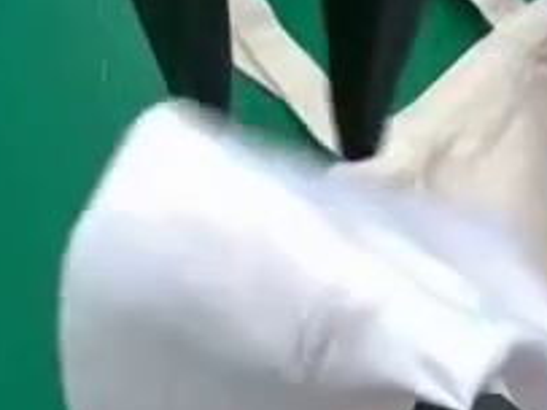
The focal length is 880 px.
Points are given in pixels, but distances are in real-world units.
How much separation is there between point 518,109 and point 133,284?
1.027ft

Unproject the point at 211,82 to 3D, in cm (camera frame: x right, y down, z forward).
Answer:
(-1.2, -2.5, 18.6)

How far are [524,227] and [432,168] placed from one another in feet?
0.16

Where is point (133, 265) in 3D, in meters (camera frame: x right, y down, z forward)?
(-0.021, 0.010, 0.136)

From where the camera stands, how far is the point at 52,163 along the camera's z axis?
0.38 meters

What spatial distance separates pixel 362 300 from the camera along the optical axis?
12.1cm

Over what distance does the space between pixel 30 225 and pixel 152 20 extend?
0.632 feet

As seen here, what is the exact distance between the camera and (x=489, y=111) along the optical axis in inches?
16.00

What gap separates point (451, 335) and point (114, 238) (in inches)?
2.17

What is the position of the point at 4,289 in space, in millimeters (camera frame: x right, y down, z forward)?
(-102, 33, 344)

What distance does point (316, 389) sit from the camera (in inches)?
4.72

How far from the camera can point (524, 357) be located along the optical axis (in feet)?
0.39

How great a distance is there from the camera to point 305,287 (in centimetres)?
12.5

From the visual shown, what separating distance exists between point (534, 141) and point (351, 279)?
0.985ft

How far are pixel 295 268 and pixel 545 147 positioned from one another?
301 mm

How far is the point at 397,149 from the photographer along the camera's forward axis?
387 millimetres

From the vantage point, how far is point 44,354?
330 millimetres

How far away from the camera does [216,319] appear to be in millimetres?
129
